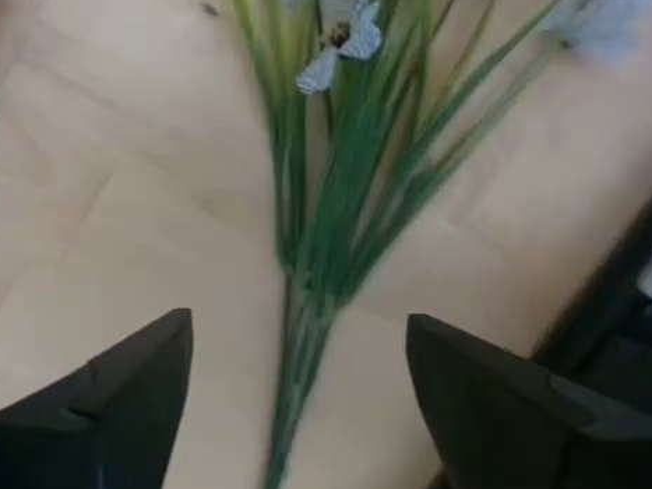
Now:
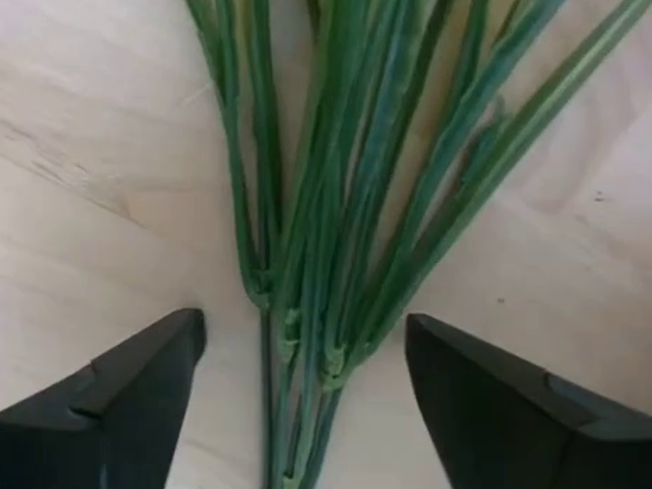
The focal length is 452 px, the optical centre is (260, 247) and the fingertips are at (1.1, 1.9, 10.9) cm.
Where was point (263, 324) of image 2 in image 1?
[287, 282]
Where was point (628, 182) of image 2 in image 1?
[497, 206]
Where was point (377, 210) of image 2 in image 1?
[356, 216]
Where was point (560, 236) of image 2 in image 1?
[460, 235]
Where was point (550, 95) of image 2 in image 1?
[453, 156]
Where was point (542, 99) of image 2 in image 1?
[449, 158]
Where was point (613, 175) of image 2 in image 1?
[490, 202]
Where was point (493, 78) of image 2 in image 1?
[422, 146]
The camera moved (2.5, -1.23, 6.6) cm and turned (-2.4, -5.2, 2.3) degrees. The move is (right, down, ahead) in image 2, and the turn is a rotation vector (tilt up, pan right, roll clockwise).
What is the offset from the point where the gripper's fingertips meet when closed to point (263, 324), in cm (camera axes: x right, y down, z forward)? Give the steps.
In image 1: (287, 282)
Lens distortion: small
Without the rotation = (287, 282) rotated by (2.4, 5.2, -2.3) degrees = (329, 261)
Shift in x = 329 - 263 = 66 px
Pixels from centre = 329 - 260 = 69 px
Depth = (focal length * move right - pixels from centre * move ahead) / shift = (452 * 2.5 - 69 * 6.6) / 66 = (1130 - 455.4) / 66 = 674.6 / 66 = 10.2 cm
Right of the camera = (x - centre x) * depth / focal length = (263 - 260) * 10.2 / 452 = 0.1 cm
Down from the camera = (y - centre y) * depth / focal length = (324 - 247) * 10.2 / 452 = 1.7 cm
From the fingertips = (right, down, depth) - fingertips = (0.1, 1.7, 10.2) - (1.1, 1.9, 10.9) = (-1.0, -0.2, -0.7) cm
Would closing now pinch that exact spot? yes
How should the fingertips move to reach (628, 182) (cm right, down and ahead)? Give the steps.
In image 1: (497, 206)
Lens distortion: small
Without the rotation = (497, 206) rotated by (2.4, 5.2, -2.3) degrees = (551, 173)
Shift in x = 551 - 628 = -77 px
Pixels from centre = 551 - 260 = 291 px
Depth = (focal length * move right - pixels from centre * move ahead) / shift = (452 * 2.5 - 291 * 6.6) / (-77) = (1130 - 1920.6) / (-77) = -790.6 / (-77) = 10.3 cm
Right of the camera = (x - centre x) * depth / focal length = (628 - 260) * 10.3 / 452 = 8.4 cm
Down from the camera = (y - centre y) * depth / focal length = (182 - 247) * 10.3 / 452 = -1.5 cm
From the fingertips = (right, down, depth) - fingertips = (8.4, -1.5, 10.3) - (1.1, 1.9, 10.9) = (7.3, -3.4, -0.6) cm
Would closing now pinch that exact spot? no
